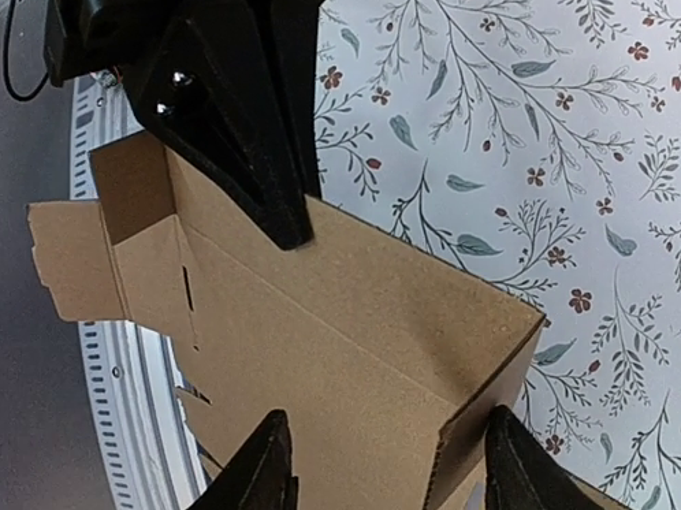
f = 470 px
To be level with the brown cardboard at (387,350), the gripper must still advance 4.2 cm.
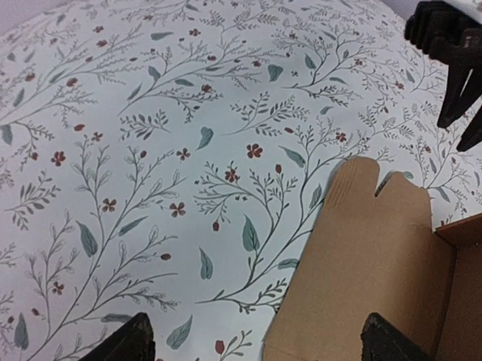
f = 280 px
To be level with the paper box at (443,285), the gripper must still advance 12.2 cm.
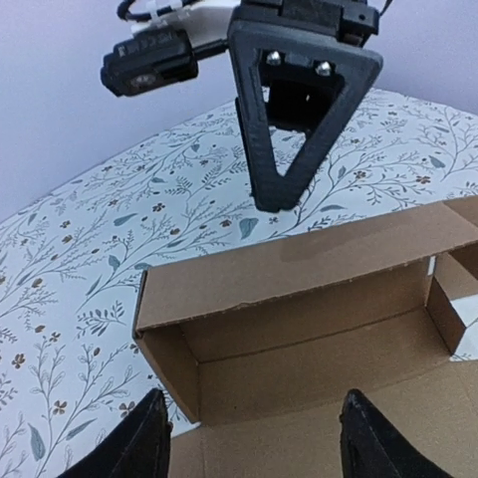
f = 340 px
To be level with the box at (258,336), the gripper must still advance 11.1 cm.
